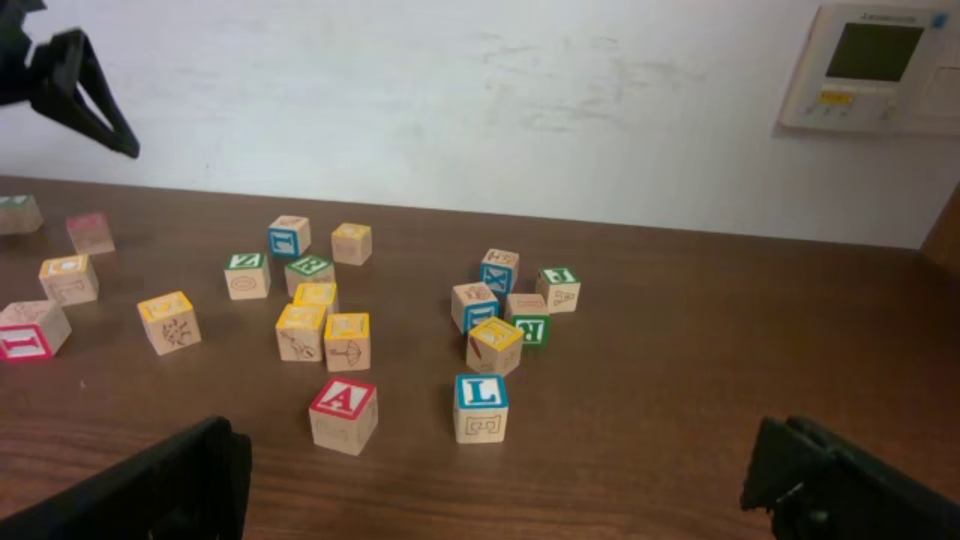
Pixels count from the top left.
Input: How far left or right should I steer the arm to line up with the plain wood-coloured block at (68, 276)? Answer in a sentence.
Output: The TCP must translate sideways to align with the plain wood-coloured block at (68, 276), by 0.334 m left.
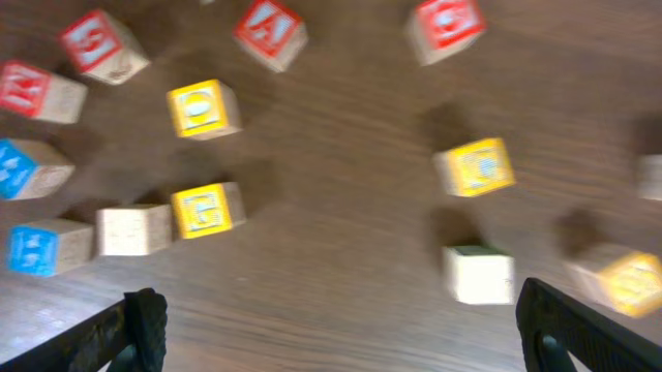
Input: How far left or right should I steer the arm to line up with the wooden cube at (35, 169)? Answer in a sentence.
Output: The TCP must translate sideways to align with the wooden cube at (35, 169), by 0.195 m left.
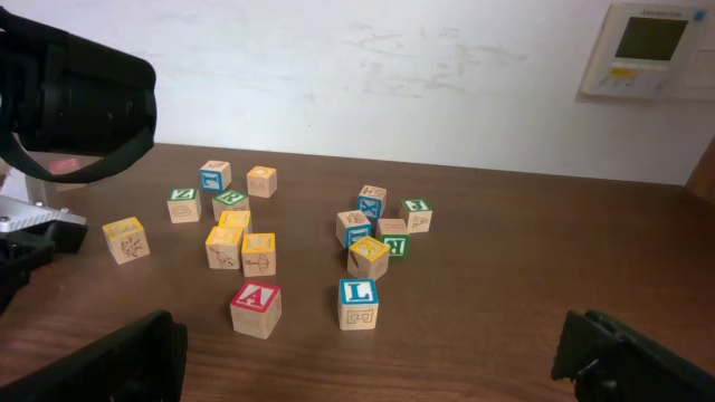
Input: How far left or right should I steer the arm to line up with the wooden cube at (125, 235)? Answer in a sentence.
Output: The TCP must translate sideways to align with the wooden cube at (125, 235), by 0.225 m left.
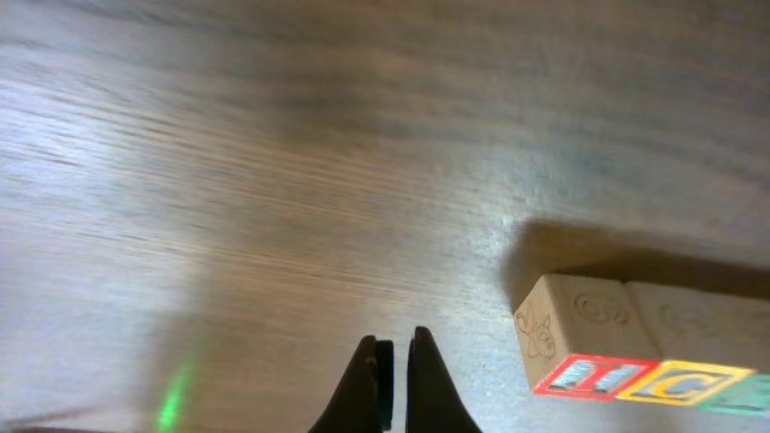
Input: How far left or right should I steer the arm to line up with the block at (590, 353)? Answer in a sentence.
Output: The TCP must translate sideways to align with the block at (590, 353), by 0.061 m right.
